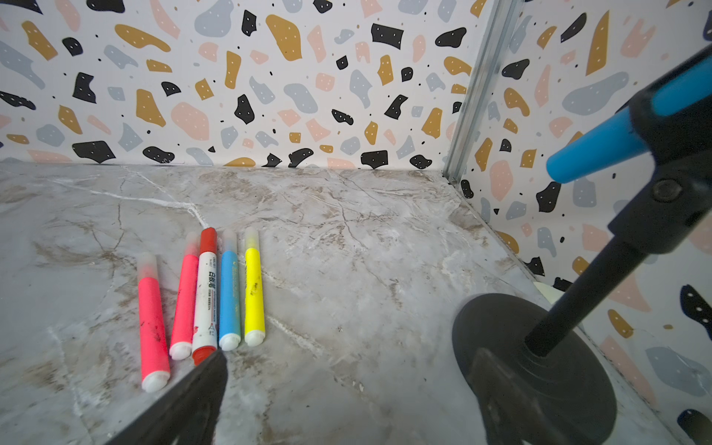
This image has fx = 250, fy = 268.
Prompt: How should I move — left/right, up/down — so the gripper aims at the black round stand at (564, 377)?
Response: 16.0 cm right, then 9.3 cm down

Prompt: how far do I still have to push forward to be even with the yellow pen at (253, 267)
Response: 13.7 cm

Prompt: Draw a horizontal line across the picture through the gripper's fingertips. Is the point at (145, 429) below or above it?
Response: Below

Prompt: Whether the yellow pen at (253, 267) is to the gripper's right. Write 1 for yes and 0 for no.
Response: 0

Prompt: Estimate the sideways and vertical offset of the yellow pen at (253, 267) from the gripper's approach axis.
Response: 9.8 cm left, then 6.0 cm down

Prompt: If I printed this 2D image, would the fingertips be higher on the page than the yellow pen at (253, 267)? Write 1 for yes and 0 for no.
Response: 0

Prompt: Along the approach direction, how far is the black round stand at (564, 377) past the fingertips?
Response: 5.7 cm

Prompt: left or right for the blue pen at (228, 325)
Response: Left

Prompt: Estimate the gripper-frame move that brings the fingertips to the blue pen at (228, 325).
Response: 9.9 cm left, then 7.0 cm down, then 8.0 cm forward

